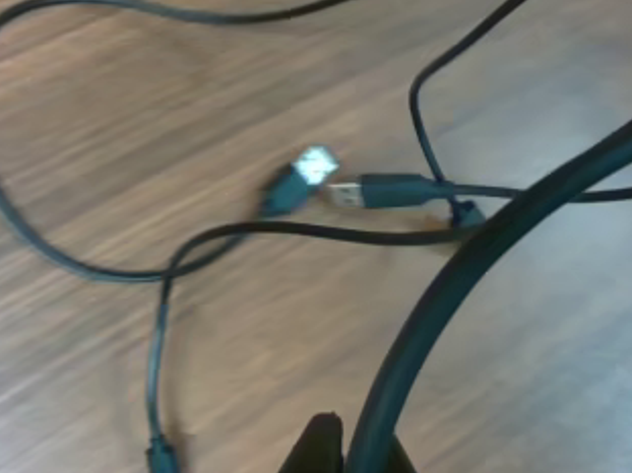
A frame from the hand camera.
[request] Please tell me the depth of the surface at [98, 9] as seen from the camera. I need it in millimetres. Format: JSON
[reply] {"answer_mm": 263}
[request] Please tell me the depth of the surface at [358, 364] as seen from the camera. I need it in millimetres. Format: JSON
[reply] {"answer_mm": 270}
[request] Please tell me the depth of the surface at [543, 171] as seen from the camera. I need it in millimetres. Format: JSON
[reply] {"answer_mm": 298}
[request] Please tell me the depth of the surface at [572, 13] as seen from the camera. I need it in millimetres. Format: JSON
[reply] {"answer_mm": 311}
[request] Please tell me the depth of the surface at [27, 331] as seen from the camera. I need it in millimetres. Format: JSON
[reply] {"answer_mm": 245}
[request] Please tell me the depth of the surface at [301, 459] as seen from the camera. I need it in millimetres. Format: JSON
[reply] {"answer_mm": 78}
